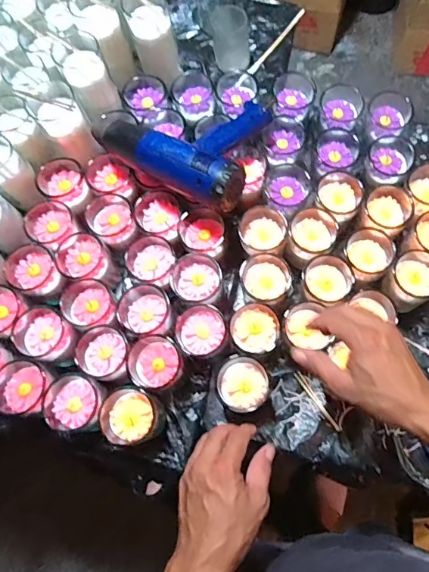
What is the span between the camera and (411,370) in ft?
1.320

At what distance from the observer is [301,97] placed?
0.712m

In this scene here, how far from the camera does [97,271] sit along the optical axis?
658 millimetres

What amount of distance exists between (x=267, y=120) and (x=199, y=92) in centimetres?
16.0

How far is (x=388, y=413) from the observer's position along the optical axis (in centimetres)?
39.7

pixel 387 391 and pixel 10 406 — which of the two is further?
pixel 10 406

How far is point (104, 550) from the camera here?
129.4cm

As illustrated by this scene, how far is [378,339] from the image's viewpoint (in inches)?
15.93

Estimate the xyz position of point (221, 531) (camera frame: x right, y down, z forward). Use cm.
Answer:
(0.8, 21.9, 40.7)

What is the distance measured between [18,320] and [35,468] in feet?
2.839

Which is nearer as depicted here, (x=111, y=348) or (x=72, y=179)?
(x=111, y=348)

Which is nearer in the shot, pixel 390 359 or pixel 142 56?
pixel 390 359

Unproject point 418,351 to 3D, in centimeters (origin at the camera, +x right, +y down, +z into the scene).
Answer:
(31.0, 9.8, 65.5)

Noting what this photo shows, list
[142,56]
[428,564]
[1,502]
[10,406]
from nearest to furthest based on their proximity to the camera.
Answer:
[428,564] → [10,406] → [142,56] → [1,502]

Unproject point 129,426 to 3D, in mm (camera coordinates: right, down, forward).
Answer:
(-107, 179, 590)

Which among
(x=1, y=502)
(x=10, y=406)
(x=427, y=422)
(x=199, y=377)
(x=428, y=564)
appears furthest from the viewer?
(x=1, y=502)

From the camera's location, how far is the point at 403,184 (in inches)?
25.15

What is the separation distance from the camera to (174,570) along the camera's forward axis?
1.336ft

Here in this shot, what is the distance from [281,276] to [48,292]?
0.344m

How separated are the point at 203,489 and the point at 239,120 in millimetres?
480

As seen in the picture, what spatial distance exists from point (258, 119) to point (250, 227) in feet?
0.525

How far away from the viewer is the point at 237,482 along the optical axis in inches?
16.65

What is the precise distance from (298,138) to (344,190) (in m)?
0.119
